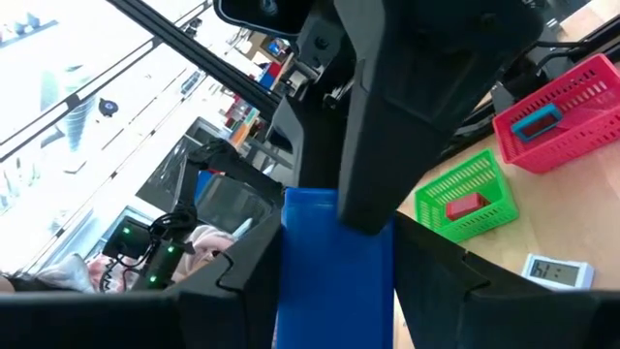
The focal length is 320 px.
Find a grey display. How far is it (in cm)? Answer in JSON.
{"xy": [554, 271], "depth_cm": 36.4}
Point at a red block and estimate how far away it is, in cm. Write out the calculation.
Position in the image: (468, 204)
Opposite edges: (445, 214), (482, 197)
Size in the image = √((482 - 445)² + (214 - 197)²) = 41 px
Actual size ≈ 6.0 cm
Distance = focal length · actual size / size in the image = 320 · 6.0 / 41 = 46.8 cm
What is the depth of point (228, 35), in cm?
446.5
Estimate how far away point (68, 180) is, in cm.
338.2
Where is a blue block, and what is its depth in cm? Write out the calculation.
Position in the image: (336, 284)
Opposite edges: (282, 268), (391, 268)
Size in the image = 391 - 282 = 109 px
Actual size ≈ 3.2 cm
Distance = focal length · actual size / size in the image = 320 · 3.2 / 109 = 9.4 cm
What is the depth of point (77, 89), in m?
2.933
